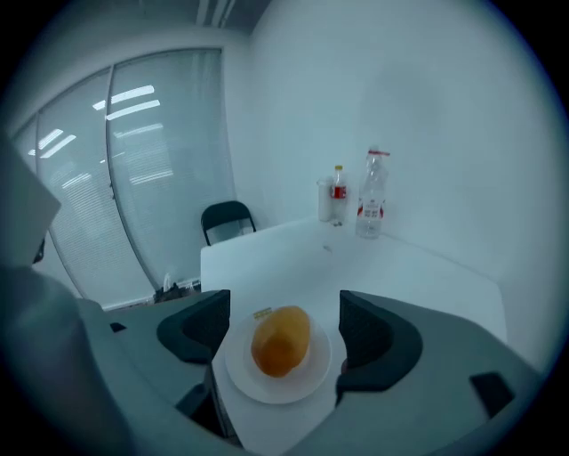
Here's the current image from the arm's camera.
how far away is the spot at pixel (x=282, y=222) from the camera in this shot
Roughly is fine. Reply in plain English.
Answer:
About 100 cm.
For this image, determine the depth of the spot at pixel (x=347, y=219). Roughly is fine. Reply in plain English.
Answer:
Somewhere near 57 cm.
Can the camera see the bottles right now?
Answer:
Yes
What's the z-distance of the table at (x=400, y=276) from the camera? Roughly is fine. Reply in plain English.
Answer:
The camera is 27 cm from the table at (x=400, y=276).
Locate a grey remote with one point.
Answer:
I can't find the grey remote in this picture.
